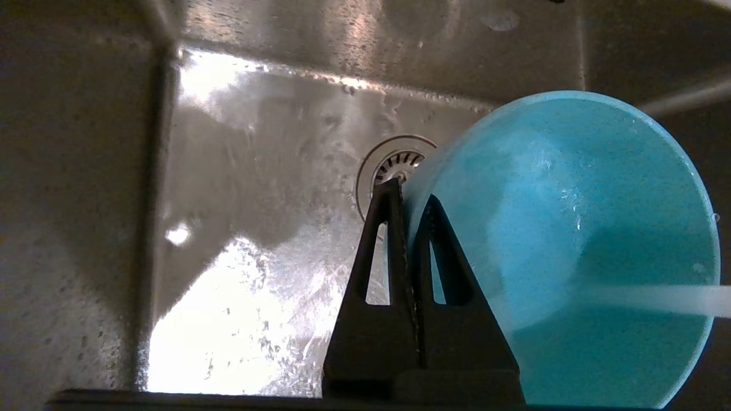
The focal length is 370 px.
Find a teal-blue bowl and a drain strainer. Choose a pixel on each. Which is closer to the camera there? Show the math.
Teal-blue bowl: pixel (564, 183), depth ≈ 17.1 cm
Drain strainer: pixel (392, 161), depth ≈ 39.0 cm
Compare the depths: 17.1 < 39.0
Closer to the camera: teal-blue bowl
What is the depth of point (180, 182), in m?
0.33
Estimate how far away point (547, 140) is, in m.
0.16
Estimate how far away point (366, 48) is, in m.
0.31
